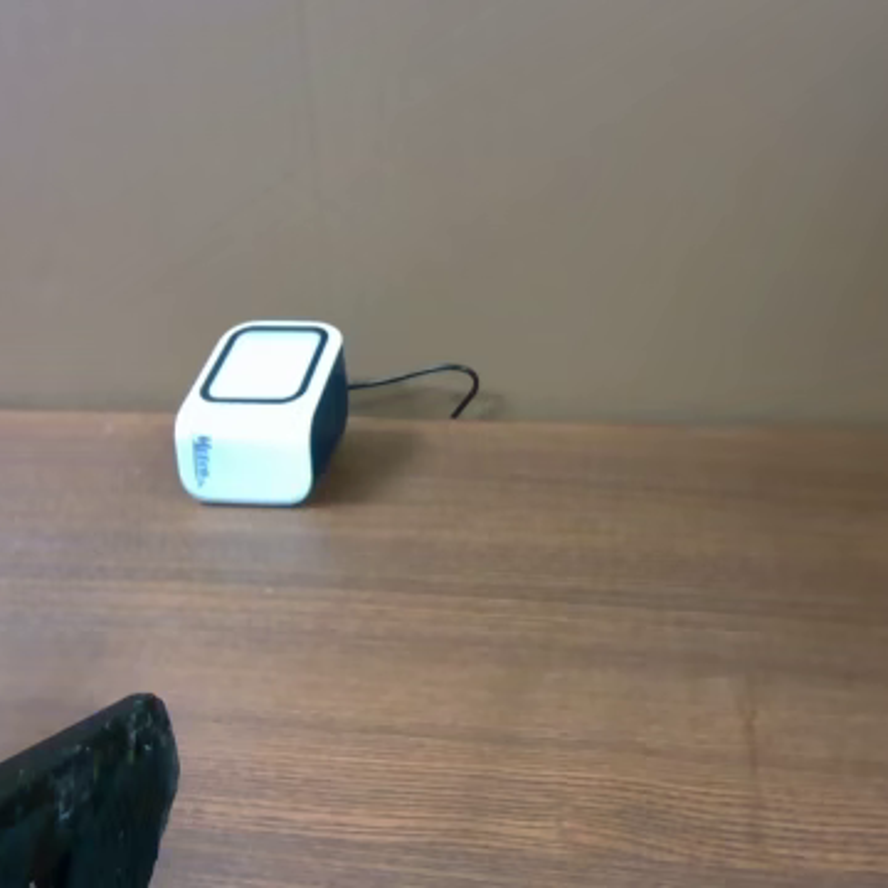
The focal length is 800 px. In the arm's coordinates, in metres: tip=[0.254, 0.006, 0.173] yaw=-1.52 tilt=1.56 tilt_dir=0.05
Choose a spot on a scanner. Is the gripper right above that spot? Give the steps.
Scanner: pixel (265, 410)
Where the gripper would land: below the image
Offset right in the image: about -0.186 m
Offset up in the image: about 0.387 m
Image right, in the arm's axes = (cos(yaw), sin(yaw)) = (cos(-1.52), sin(-1.52)) = (0.051, -0.999)
Image up, in the arm's axes = (-sin(yaw), cos(yaw)) = (0.999, 0.051)
Move = offset right * image right + offset up * image up = -0.186 * (0.051, -0.999) + 0.387 * (0.999, 0.051) = (0.377, 0.206) m
Goal = tip + move = (0.254, 0.006) + (0.377, 0.206) = (0.631, 0.212) m
Distance to move = sqrt(0.377^2 + 0.206^2) = 0.430 m
Lined up (within 0.02 m)? 0.430 >= 0.02, so no
